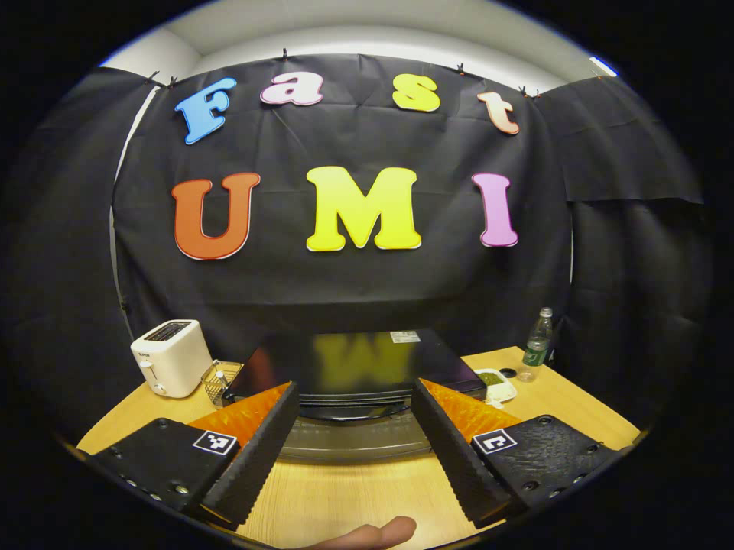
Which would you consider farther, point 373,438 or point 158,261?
point 158,261

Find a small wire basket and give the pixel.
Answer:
(221, 380)

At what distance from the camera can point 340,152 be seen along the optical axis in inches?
25.18

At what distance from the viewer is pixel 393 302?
68.9 centimetres

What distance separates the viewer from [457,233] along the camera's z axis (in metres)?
0.698

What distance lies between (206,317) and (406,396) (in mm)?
651

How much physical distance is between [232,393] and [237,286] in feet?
1.569

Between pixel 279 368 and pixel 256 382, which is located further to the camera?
pixel 279 368

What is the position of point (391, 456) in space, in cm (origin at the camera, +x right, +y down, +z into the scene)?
(3.8, 28.9, 25.2)

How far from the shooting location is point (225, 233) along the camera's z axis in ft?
1.982

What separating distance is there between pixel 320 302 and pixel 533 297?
75.9cm

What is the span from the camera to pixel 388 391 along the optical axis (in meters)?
0.237

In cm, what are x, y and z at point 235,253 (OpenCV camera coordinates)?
(-36.7, -7.0, 61.3)

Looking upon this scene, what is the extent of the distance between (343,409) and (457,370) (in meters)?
0.155

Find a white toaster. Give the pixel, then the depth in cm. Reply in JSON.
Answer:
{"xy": [171, 358], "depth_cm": 34.4}

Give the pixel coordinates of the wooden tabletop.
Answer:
[346, 496]

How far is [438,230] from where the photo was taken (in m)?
0.691

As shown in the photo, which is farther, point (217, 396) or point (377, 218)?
point (377, 218)

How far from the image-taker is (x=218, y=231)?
23.69 inches

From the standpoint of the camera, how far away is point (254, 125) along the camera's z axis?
22.80 inches
